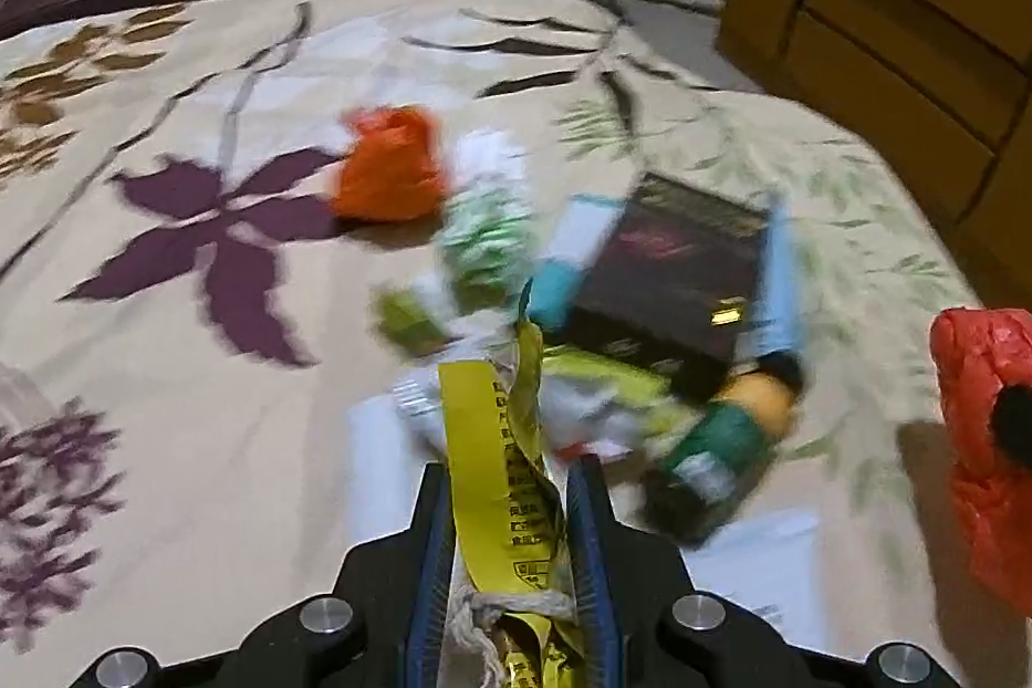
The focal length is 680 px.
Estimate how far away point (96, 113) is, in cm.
30.1
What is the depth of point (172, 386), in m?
0.190
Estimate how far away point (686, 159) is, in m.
0.310
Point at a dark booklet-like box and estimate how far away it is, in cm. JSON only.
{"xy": [663, 300], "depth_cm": 20.8}
